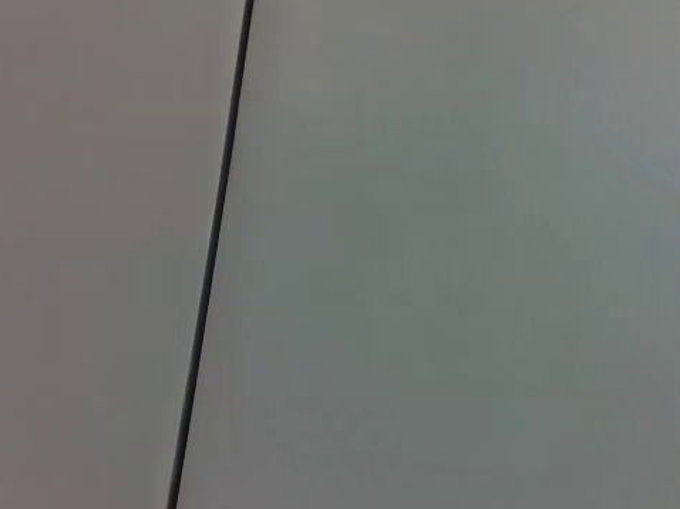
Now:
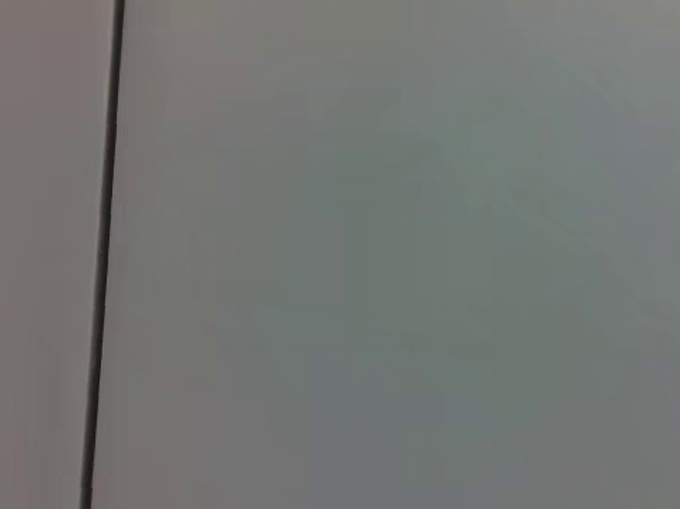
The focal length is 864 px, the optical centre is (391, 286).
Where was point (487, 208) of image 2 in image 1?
[536, 347]
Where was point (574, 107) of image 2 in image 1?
[617, 264]
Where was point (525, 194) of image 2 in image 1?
[571, 337]
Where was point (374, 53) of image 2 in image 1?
[444, 205]
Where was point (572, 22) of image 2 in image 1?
[618, 191]
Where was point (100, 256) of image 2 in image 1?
[192, 365]
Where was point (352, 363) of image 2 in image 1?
[407, 479]
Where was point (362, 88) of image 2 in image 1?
[431, 235]
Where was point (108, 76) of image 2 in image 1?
[215, 210]
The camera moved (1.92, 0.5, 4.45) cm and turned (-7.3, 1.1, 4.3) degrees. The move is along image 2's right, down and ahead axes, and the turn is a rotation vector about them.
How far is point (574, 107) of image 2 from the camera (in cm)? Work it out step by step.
In image 1: (617, 264)
Lens distortion: small
Corrected for the turn = (617, 264) rotated by (7.3, -1.1, -4.3) degrees = (596, 137)
Disparity in y = 137 - 107 = 30 px
Pixels from centre = 137 - 286 = -149 px
Depth = (focal length × move down - pixels from centre × move ahead) / disparity = (864 × 0.5 - (-149) × 4.45) / 30 = (432 - (-663.05)) / 30 = 1095.05 / 30 = 36.5 cm
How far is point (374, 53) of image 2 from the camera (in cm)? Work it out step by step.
In image 1: (444, 205)
Lens distortion: small
Corrected for the turn = (444, 205) rotated by (7.3, -1.1, -4.3) degrees = (418, 89)
Disparity in x = 418 - 374 = 44 px
Pixels from centre = 418 - 391 = 27 px
Depth = (focal length × move right - pixels from centre × move ahead) / disparity = (864 × 1.92 - 27 × 4.45) / 44 = (1658.88 - 120.15) / 44 = 1538.73 / 44 = 35.0 cm
